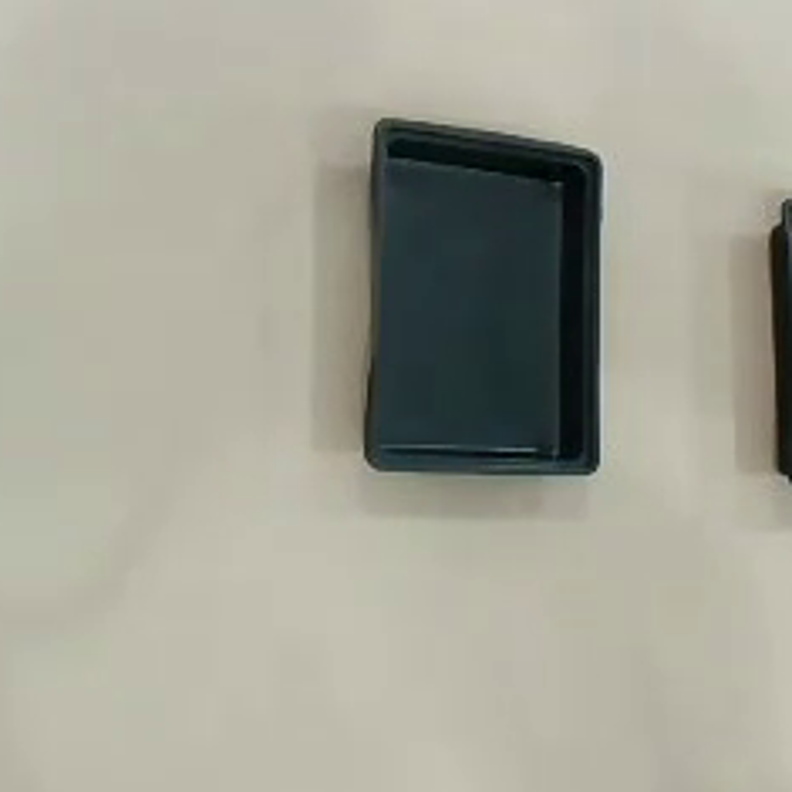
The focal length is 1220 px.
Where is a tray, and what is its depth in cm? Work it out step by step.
Position in the image: (486, 224)
Edge pixels: (481, 468), (488, 135)
Size in the image = √((488 - 481)² + (468 - 135)²) = 333 px
True size ≈ 18.8 cm
Distance from the camera = focal length · true size / size in the image = 1220 · 18.8 / 333 = 68.9 cm
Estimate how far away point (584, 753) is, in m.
0.717
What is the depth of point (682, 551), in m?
0.748
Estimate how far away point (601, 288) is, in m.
0.719
